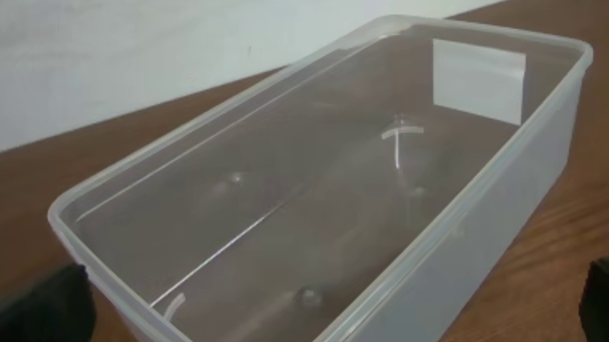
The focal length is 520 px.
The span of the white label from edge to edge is 7.7 cm.
